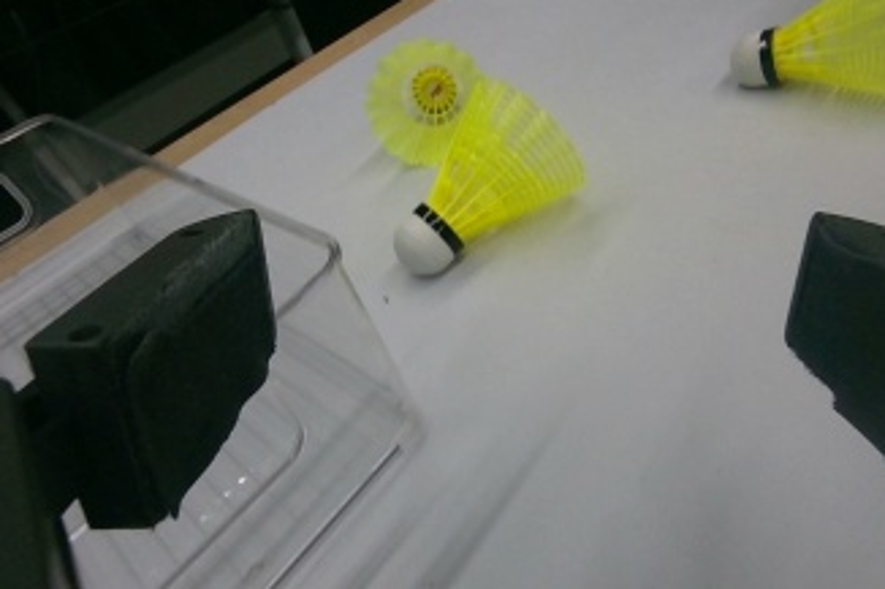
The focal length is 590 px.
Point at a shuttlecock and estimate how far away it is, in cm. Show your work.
Location: (851, 47)
Edges: (820, 3), (876, 99)
Span in pixels = √((876 - 820)² + (99 - 3)²) = 111 px
Physical span ≈ 5.1 cm
Distance = focal length × physical span / span in pixels = 590 × 5.1 / 111 = 27.1 cm
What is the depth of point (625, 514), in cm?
16.2
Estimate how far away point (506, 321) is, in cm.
22.6
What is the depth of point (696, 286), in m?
0.217
